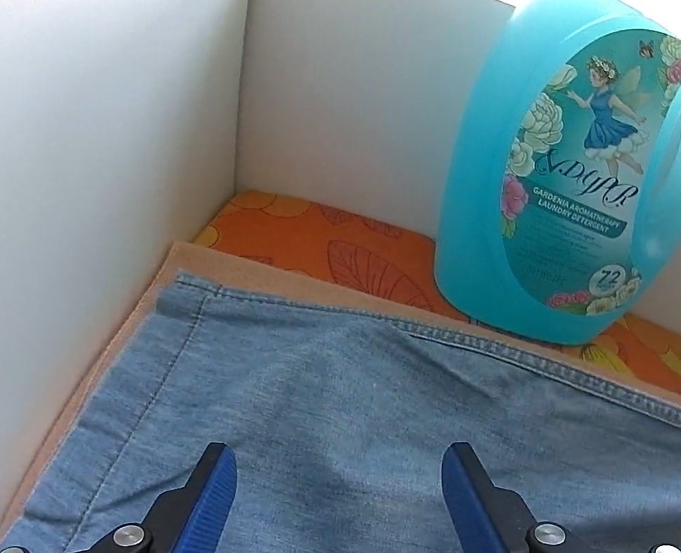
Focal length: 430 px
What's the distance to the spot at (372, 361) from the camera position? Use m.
0.221 metres
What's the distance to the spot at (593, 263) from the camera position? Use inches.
8.2 inches
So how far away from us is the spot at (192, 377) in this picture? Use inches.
7.8 inches
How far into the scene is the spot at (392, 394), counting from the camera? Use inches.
8.2 inches
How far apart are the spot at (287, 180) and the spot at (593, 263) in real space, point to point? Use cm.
21.0 centimetres
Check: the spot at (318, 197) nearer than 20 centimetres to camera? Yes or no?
No
